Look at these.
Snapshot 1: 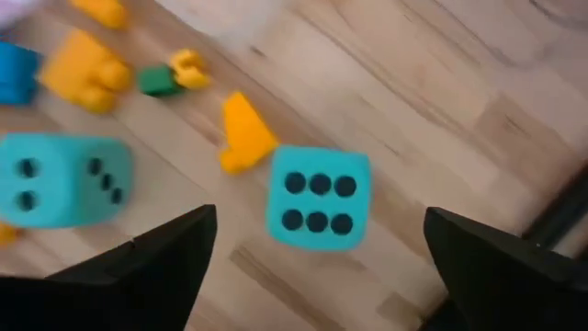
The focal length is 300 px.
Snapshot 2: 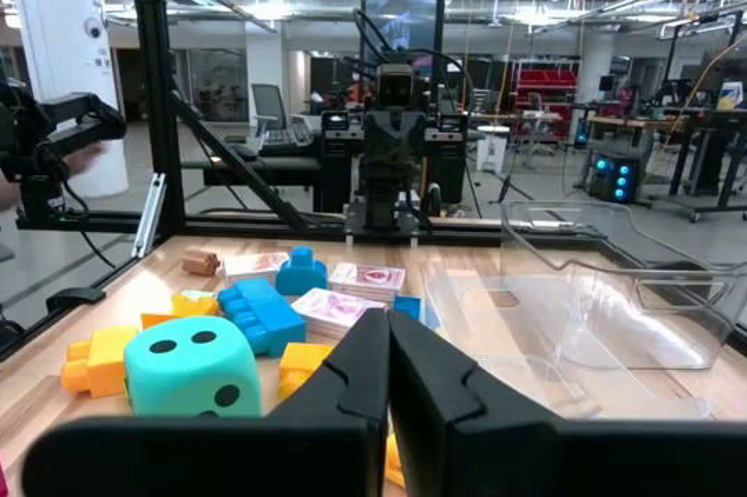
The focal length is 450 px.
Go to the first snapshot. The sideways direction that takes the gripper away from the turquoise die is right.
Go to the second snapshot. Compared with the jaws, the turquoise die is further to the left in the image.
